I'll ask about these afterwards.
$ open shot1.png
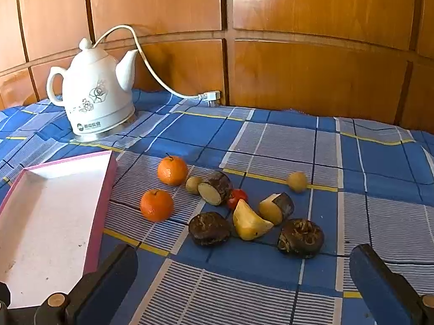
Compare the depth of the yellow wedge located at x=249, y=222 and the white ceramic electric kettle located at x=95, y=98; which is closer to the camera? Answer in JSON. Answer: {"estimate": "yellow wedge"}
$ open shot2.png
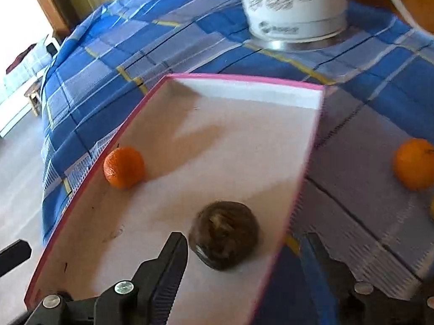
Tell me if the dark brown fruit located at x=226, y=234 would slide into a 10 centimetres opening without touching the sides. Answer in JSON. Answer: {"estimate": true}
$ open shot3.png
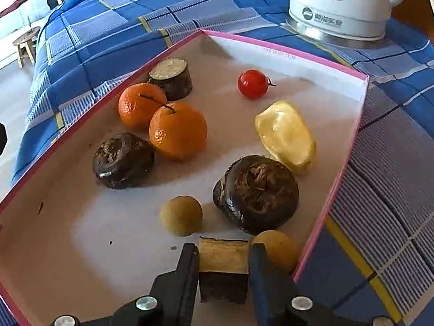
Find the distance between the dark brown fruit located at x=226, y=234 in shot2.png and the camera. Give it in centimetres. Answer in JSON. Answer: {"estimate_cm": 16.3}
